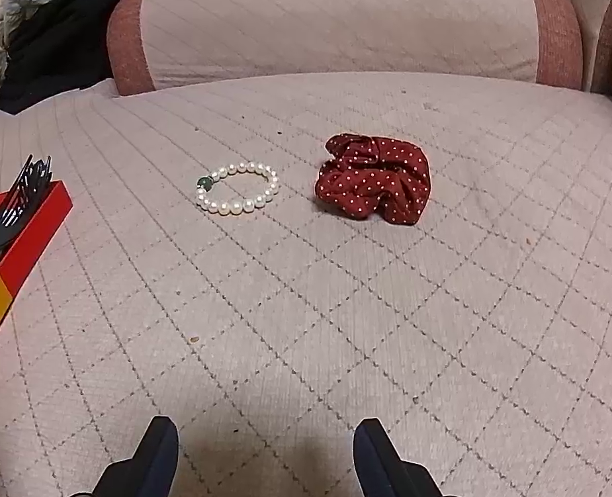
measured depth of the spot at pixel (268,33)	0.553m
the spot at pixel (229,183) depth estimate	0.334m
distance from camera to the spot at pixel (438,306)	0.220m
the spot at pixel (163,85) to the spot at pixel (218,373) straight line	0.571m
